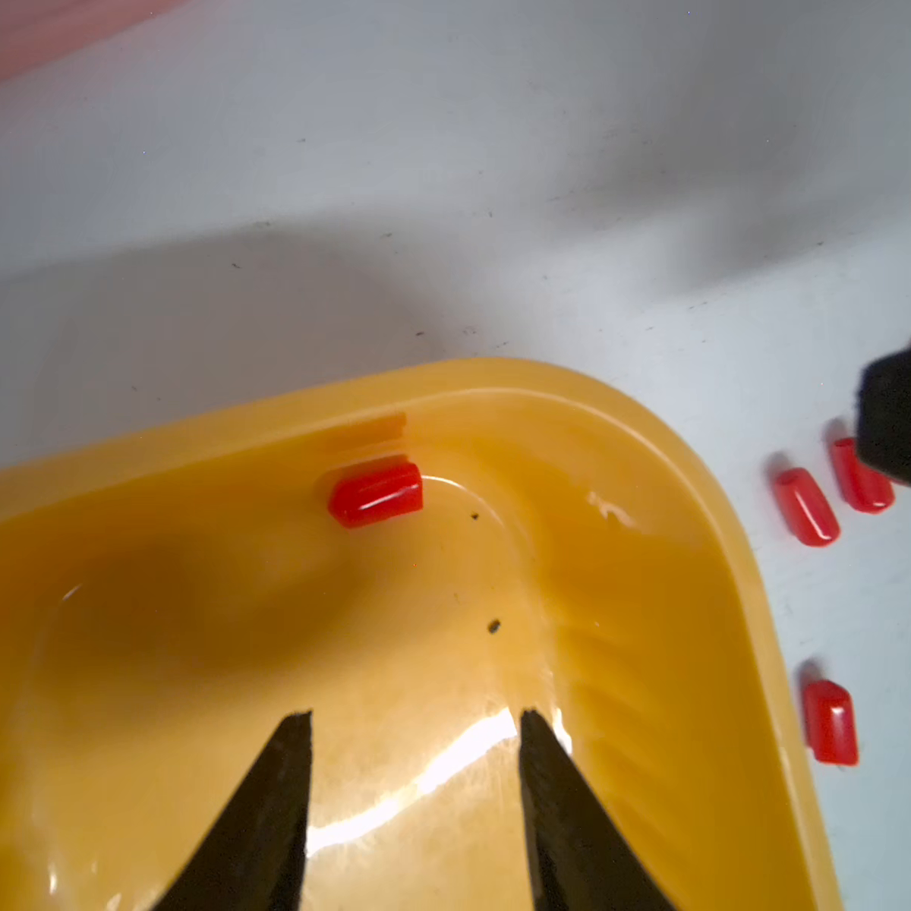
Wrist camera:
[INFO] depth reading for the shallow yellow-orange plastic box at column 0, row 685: 113 mm
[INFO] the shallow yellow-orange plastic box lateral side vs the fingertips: Left
